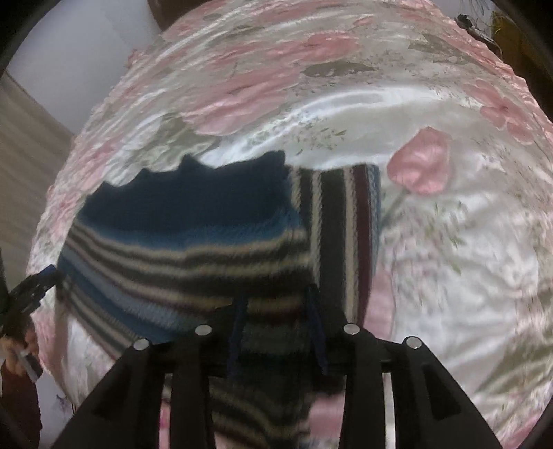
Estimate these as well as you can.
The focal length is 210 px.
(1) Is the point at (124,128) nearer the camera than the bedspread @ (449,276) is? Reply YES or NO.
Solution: NO
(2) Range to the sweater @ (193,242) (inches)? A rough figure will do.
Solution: about 7 inches
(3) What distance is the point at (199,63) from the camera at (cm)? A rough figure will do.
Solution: about 43 centimetres
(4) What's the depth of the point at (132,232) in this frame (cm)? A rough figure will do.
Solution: about 23 centimetres
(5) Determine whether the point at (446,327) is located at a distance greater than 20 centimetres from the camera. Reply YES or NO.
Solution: NO
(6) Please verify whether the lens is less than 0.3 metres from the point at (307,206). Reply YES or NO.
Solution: YES
